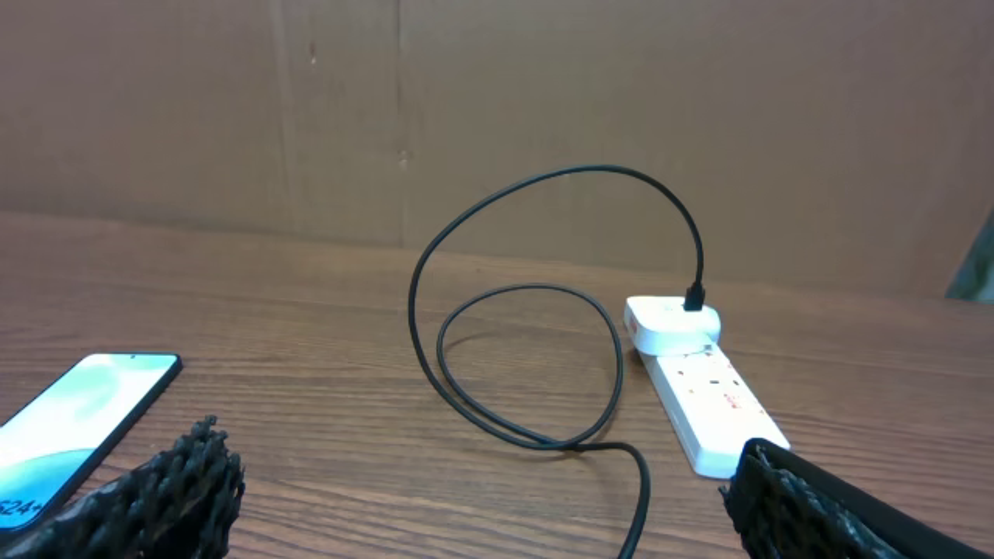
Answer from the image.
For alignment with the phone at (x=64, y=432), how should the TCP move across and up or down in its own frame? Left: 27.8 cm; down: 15.4 cm.
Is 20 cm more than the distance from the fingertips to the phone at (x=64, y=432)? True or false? False.
